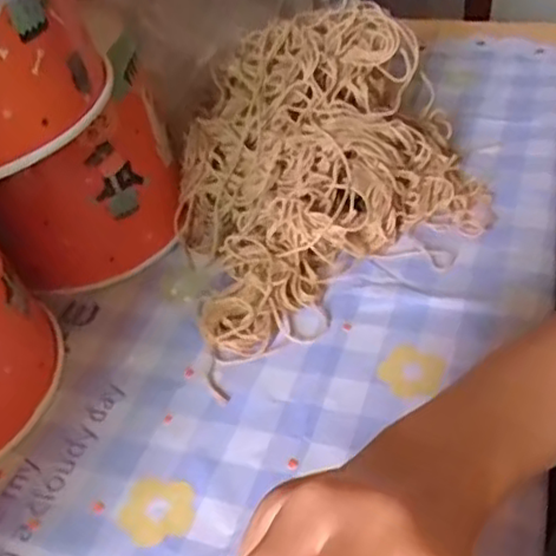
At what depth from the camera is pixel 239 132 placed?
46.4 centimetres

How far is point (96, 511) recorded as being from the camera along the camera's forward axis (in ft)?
1.13

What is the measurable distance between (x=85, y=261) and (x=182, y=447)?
150 mm

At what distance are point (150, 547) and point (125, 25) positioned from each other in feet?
1.02

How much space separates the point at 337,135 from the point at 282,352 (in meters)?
0.14

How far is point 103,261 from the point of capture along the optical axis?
0.46 metres

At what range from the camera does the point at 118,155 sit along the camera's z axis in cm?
43.0

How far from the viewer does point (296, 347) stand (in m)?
0.41

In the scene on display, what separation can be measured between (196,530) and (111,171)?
217 mm

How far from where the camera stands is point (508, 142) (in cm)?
53.6

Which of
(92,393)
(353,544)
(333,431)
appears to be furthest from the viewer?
(92,393)

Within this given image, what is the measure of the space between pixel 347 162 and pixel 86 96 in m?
0.16

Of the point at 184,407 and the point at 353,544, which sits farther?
the point at 184,407

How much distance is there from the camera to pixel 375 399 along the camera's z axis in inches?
14.62

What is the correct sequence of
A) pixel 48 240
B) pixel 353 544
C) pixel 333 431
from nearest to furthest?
1. pixel 353 544
2. pixel 333 431
3. pixel 48 240

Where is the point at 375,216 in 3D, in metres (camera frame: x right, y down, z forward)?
(0.061, -0.038, 0.438)

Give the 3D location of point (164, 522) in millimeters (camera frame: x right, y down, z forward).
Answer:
(-53, 115, 335)

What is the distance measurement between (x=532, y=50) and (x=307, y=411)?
0.44 metres

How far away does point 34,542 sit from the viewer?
1.103 feet

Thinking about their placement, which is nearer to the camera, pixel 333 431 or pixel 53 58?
pixel 53 58

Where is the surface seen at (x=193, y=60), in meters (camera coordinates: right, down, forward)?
(-0.064, -0.163, 0.530)

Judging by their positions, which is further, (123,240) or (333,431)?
(123,240)

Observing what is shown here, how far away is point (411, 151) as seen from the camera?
0.47m
